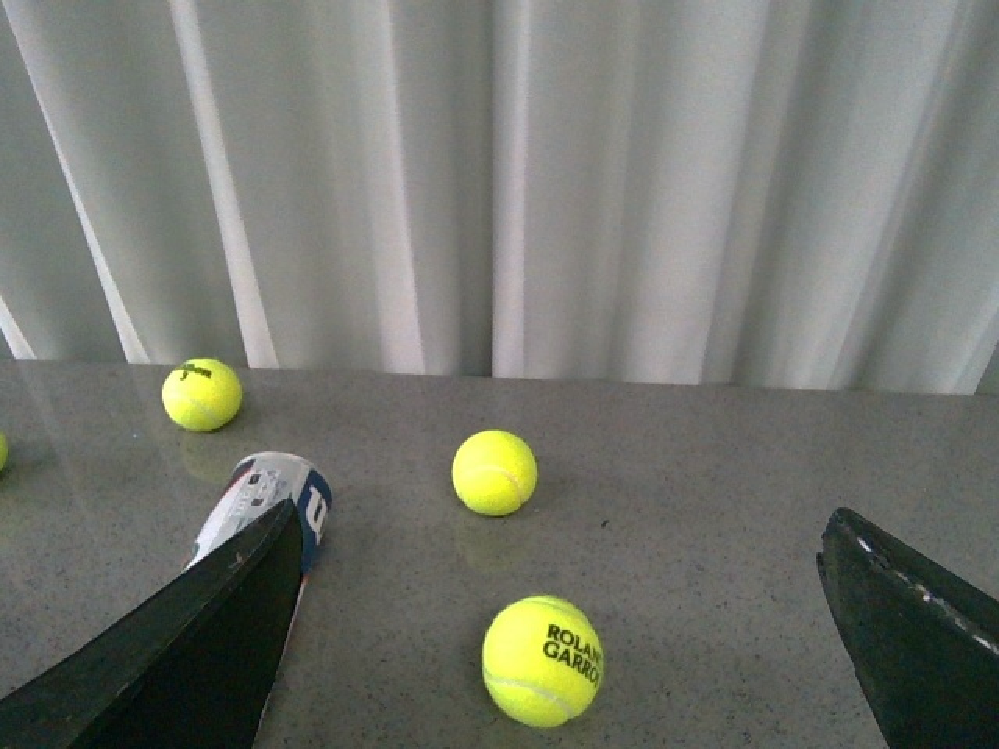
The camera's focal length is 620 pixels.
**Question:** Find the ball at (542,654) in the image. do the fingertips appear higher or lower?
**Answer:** higher

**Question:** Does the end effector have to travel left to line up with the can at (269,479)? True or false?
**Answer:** true

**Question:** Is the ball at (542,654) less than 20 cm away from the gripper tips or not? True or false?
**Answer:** false

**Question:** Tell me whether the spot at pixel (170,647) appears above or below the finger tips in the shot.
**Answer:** below

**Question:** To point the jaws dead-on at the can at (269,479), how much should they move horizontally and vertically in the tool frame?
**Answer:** left 16.8 cm / down 20.2 cm

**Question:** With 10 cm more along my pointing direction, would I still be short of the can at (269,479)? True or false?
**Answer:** true

